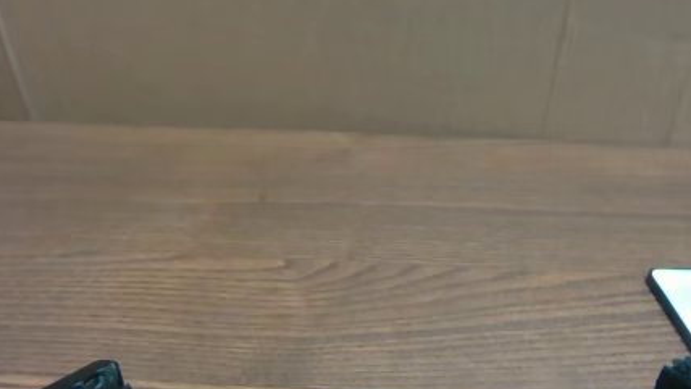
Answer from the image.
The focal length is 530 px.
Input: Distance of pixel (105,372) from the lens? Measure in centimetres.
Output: 9.4
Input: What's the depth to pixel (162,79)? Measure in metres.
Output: 0.620
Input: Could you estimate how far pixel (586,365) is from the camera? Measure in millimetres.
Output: 305
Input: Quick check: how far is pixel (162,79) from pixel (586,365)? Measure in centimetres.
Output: 53.0
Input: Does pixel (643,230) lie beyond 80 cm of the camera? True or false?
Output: False.
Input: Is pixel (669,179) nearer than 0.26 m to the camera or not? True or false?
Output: False.
